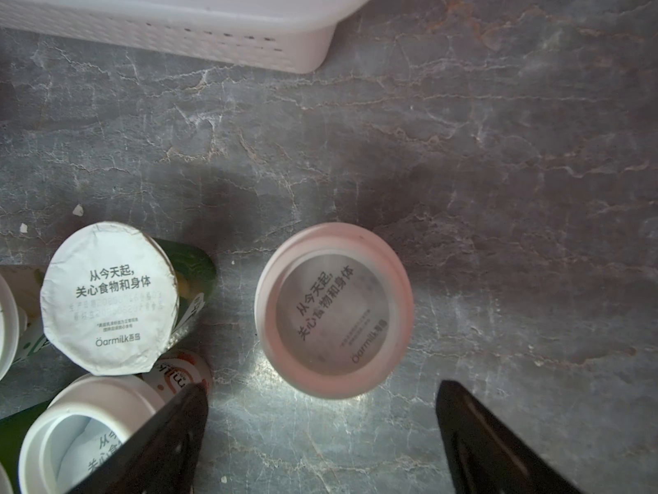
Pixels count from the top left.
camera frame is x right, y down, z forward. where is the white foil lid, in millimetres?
-105, 27, 141
